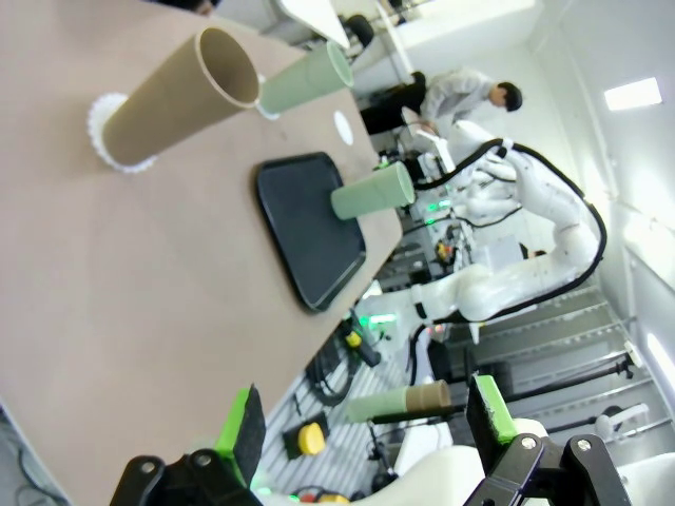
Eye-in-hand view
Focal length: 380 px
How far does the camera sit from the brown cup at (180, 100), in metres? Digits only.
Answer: 0.285
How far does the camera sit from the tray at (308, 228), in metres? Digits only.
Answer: 0.688
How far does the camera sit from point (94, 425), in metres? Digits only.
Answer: 0.259
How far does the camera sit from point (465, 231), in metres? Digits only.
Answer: 3.009
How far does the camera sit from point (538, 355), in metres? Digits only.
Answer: 3.982
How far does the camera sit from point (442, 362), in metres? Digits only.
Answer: 2.968
